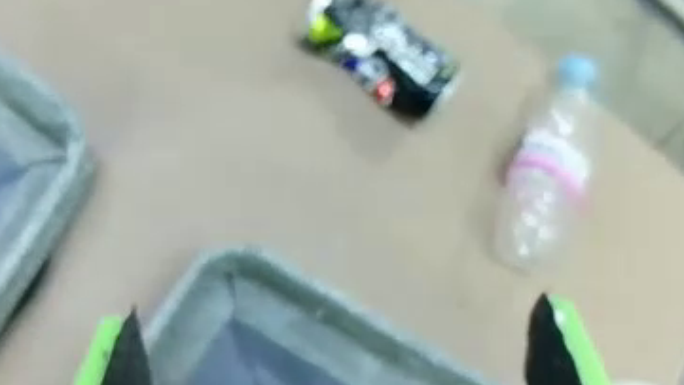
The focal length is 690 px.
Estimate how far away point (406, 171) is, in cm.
48.5
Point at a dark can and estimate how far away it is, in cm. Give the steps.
Location: (381, 48)
Edges: (310, 0), (442, 99)
Span in pixels = √((442 - 310)² + (99 - 0)²) = 165 px
True span ≈ 11.0 cm
Depth = focal length × true span / span in pixels = 690 × 11.0 / 165 = 46.0 cm
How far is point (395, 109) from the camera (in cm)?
49.7
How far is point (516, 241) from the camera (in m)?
0.47
